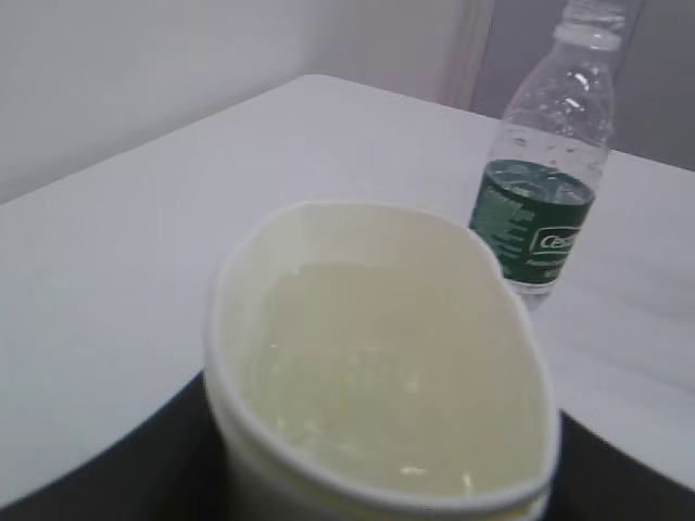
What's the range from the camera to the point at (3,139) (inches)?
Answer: 13.9
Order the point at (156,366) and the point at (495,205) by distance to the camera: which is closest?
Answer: point at (156,366)
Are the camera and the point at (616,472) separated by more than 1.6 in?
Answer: yes
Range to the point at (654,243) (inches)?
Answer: 16.5
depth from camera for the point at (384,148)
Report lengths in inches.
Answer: 20.1
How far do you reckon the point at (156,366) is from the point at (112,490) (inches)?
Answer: 8.0
